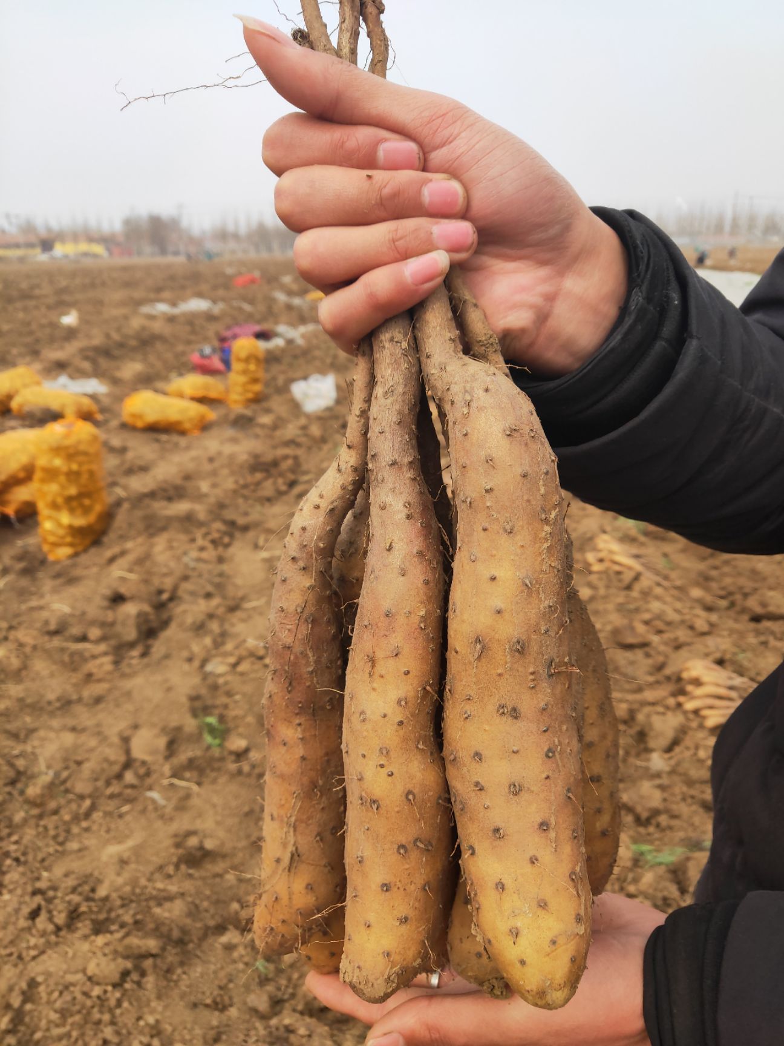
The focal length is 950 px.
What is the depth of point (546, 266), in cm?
168.2
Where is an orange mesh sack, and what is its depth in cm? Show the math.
Pixel: (70, 488)
Opposite edges: (66, 559), (70, 421)
Size in the image = √((70 - 66)² + (559 - 421)²) = 138 px
Physical size ≈ 58.0 cm
Distance from the camera = focal length × physical size / size in the image = 950 × 58.0 / 138 = 399.3 cm
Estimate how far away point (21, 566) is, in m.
3.950
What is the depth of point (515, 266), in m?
1.698
